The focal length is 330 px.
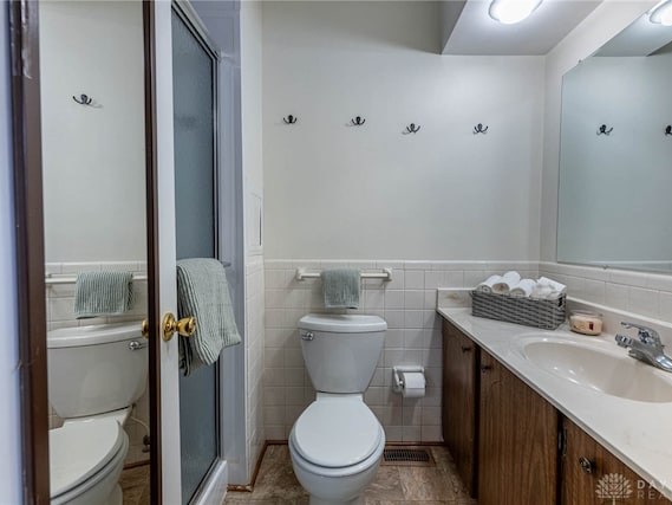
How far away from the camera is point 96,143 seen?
0.65m

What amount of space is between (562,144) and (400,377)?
147cm

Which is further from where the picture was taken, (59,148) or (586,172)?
(586,172)

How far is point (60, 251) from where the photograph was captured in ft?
1.81

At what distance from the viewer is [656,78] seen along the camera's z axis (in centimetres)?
114

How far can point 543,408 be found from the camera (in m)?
0.85

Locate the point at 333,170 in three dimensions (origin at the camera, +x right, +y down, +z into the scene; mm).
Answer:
(-8, -450, 1798)

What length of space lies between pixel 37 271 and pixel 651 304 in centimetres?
165

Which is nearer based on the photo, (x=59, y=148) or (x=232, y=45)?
(x=59, y=148)

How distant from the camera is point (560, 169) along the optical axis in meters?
1.63

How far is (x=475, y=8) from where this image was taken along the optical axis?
1.39 metres

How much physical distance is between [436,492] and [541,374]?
95cm

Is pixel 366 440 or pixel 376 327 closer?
pixel 366 440

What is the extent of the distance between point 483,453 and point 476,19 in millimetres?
1854

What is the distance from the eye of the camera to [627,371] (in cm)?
100

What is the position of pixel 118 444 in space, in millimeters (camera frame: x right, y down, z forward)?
(-468, 414, 726)

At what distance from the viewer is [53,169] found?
52 centimetres

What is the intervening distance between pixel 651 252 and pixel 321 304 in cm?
143

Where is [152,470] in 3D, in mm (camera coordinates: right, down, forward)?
(-438, 523, 802)

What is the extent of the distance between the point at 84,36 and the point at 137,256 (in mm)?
435

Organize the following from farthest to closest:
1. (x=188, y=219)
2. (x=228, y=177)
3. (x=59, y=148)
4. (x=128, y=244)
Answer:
(x=228, y=177) > (x=188, y=219) > (x=128, y=244) > (x=59, y=148)

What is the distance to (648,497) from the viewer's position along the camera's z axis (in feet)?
1.79

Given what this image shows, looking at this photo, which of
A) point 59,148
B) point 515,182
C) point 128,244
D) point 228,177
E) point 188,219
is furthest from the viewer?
point 515,182
